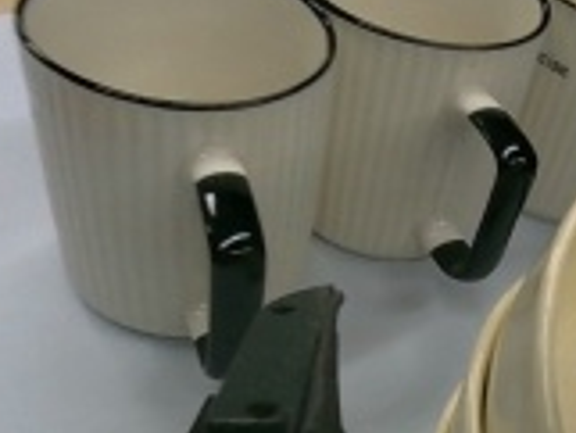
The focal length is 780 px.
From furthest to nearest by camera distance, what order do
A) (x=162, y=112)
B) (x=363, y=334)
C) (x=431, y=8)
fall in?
(x=431, y=8)
(x=363, y=334)
(x=162, y=112)

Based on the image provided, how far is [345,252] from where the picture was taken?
12.06 inches

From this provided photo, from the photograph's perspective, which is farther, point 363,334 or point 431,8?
point 431,8

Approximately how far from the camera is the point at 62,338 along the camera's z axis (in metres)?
0.27

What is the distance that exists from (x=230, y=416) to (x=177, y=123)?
138 mm

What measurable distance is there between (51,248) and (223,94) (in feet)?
0.28

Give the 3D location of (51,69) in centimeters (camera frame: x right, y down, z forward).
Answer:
(-5.7, -3.6, 20.8)

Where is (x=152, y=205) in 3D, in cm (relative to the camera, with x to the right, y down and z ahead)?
(-3.6, -0.2, 22.2)

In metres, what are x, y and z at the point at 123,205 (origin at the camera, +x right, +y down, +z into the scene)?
(-0.044, -0.002, 0.225)

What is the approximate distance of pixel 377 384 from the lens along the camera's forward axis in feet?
0.85

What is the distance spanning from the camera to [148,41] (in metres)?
0.27

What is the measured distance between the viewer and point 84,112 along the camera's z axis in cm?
20.9

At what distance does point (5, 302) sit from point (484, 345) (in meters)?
0.18

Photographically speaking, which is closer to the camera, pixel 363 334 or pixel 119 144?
pixel 119 144

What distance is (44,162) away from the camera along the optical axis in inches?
9.51

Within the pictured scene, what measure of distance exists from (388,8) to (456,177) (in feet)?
0.26

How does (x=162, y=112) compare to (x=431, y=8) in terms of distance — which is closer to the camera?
(x=162, y=112)

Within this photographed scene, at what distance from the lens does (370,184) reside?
10.82 inches

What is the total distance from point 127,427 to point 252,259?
85 mm

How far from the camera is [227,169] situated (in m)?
0.21

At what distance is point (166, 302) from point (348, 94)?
0.288 ft

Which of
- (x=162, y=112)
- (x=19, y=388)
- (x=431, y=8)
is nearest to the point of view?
(x=162, y=112)

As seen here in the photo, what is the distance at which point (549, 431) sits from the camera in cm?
9.5
